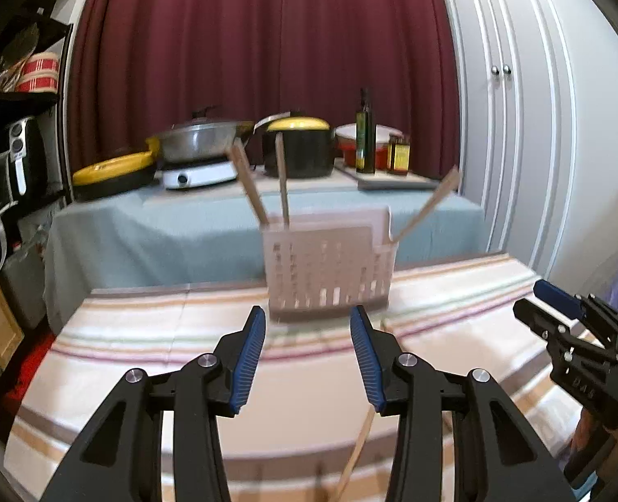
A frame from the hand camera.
yellow lid position in the image ... x=300, y=124
hob visible ... yes
depth at the striped tablecloth at x=137, y=354 ... 27.4 cm
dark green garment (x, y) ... no dark green garment in view
larger camera distance the spot at x=204, y=368 or the spot at x=495, y=288 ... the spot at x=495, y=288
the blue-clothed table at x=153, y=228 z distance from camera ... 50.3 cm
greater camera distance (the spot at x=498, y=235, the spot at x=184, y=168) ... the spot at x=498, y=235
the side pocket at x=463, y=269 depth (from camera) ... no side pocket visible
